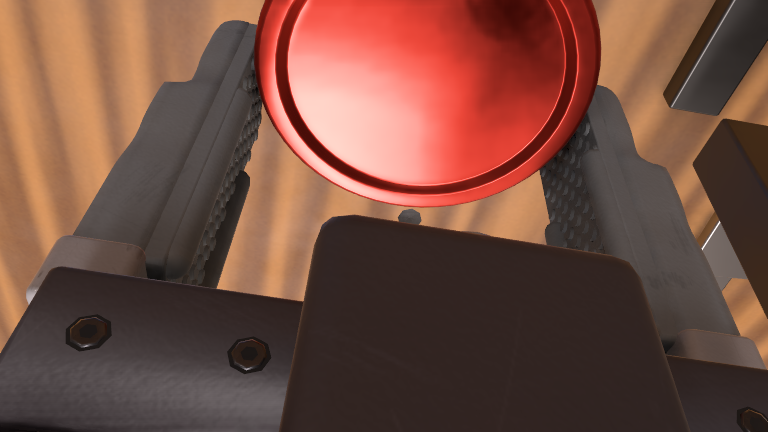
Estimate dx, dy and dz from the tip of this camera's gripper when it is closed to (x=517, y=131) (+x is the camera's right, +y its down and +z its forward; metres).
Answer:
(0.024, 0.009, -0.014)

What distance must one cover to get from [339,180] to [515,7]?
5.9 centimetres

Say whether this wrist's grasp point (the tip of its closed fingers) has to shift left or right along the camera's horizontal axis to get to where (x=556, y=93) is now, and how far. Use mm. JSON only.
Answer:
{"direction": "right", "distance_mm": 31}

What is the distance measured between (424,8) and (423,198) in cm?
5.0

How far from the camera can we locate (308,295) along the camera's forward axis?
5.1 centimetres

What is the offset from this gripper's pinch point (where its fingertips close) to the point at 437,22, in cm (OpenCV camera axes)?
(0.4, -1.0, -3.1)

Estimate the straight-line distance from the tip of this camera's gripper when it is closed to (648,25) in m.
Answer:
0.227

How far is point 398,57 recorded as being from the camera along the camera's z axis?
0.130 m

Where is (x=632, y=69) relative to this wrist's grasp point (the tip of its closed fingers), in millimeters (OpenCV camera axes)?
(132, -53, 187)

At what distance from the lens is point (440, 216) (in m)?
0.430

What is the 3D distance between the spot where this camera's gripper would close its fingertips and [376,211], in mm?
276

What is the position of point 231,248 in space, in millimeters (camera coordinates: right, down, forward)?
(-116, 25, 465)

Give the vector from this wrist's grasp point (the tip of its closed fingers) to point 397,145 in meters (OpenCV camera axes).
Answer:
(-0.004, 0.012, -0.009)

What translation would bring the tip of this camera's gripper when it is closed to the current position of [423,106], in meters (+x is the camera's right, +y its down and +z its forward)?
(0.002, 0.004, -0.017)

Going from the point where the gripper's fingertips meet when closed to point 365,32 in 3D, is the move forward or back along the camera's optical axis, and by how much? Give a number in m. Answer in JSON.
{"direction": "back", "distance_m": 0.029}

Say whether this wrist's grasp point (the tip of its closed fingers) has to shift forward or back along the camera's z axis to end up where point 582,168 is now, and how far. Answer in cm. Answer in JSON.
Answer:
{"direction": "back", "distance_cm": 2.6}

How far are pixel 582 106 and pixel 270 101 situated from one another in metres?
0.069

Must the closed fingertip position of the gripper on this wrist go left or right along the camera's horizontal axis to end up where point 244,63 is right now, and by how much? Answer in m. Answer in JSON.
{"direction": "left", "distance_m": 0.037}

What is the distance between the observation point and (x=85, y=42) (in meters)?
0.349

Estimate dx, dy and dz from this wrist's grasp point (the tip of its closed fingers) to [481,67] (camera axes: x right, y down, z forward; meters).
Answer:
(0.014, -0.003, -0.025)
